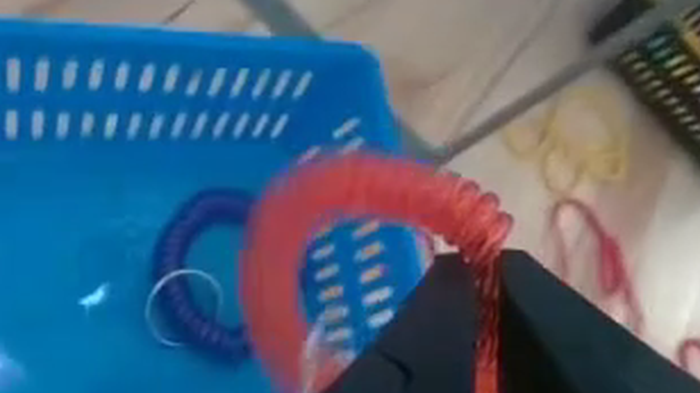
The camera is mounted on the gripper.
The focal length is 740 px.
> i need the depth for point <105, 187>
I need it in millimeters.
249
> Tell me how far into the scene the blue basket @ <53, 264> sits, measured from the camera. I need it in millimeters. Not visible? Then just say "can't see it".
234
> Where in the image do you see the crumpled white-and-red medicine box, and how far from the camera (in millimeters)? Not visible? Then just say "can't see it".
can't see it
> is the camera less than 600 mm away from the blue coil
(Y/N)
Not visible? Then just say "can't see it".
Y
